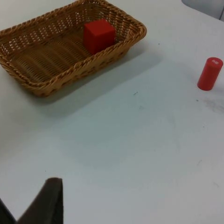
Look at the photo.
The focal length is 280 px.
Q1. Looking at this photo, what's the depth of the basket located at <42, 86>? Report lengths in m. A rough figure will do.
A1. 0.49

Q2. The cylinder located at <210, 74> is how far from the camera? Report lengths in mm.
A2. 524

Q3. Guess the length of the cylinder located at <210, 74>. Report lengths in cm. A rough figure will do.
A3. 7

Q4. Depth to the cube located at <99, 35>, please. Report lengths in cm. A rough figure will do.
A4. 57

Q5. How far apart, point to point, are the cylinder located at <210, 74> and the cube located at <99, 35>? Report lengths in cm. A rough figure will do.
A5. 22

